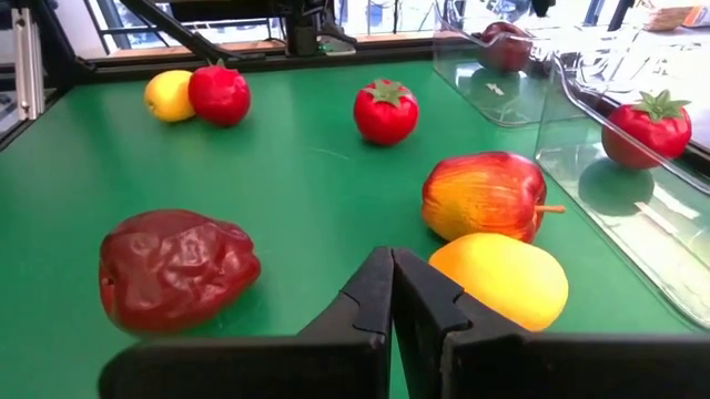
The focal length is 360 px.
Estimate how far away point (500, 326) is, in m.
0.061
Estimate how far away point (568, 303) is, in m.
0.243
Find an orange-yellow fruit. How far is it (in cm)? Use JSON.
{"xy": [506, 272], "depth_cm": 20.1}
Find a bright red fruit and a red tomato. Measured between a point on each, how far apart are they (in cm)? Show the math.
Bright red fruit: at (217, 88), depth ~ 39.9 cm
Red tomato: at (385, 111), depth ~ 36.7 cm
Offset across the image ~ 18.7 cm
Depth offset = 39.9 - 36.7 = 3.2 cm
Straight-line distance = sqrt(offset across the image**2 + depth offset**2) = sqrt(18.7**2 + 3.2**2) = 19.0 cm
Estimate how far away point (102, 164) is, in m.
0.378
